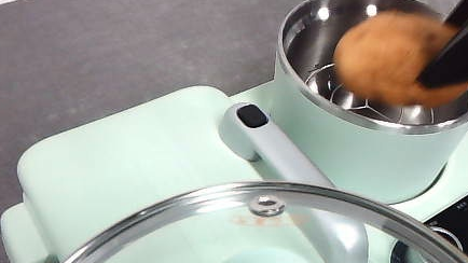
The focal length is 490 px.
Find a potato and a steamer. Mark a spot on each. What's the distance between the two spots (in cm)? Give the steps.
Potato: at (387, 56), depth: about 33.9 cm
Steamer: at (376, 130), depth: about 31.2 cm
Difference across the image: about 5.6 cm
Depth difference = 33.9 - 31.2 = 2.7 cm
Distance = sqrt(difference across the image^2 + depth difference^2) = sqrt(5.6^2 + 2.7^2) = 6.2 cm
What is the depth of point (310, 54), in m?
0.396
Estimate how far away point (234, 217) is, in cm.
32.7
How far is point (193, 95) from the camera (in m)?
0.391
